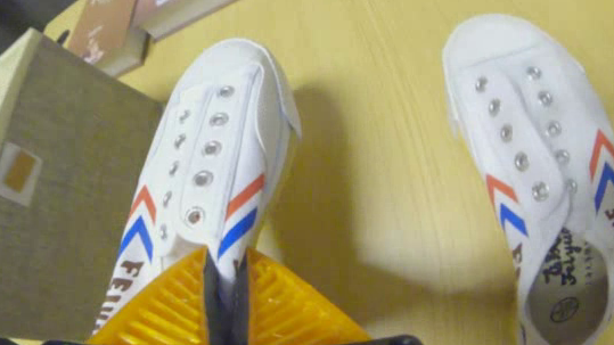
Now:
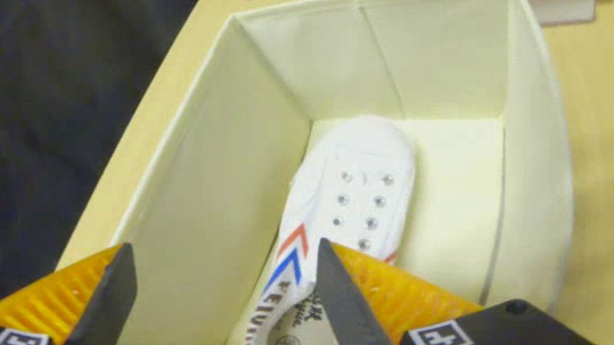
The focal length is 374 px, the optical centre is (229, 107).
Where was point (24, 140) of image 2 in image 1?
out of view
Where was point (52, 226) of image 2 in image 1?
out of view
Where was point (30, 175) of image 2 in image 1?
out of view
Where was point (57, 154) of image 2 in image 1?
out of view
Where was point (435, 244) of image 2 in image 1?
hidden
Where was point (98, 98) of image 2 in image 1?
out of view
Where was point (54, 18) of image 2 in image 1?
out of view
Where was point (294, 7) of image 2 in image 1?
out of view
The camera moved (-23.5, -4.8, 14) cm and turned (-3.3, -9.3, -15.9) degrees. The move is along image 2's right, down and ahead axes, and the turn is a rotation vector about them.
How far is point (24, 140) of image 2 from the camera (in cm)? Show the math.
In image 1: out of view, so can't triangulate
Estimated depth ≈ 64.5 cm
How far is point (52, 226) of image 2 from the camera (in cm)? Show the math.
In image 1: out of view, so can't triangulate
Estimated depth ≈ 67.1 cm
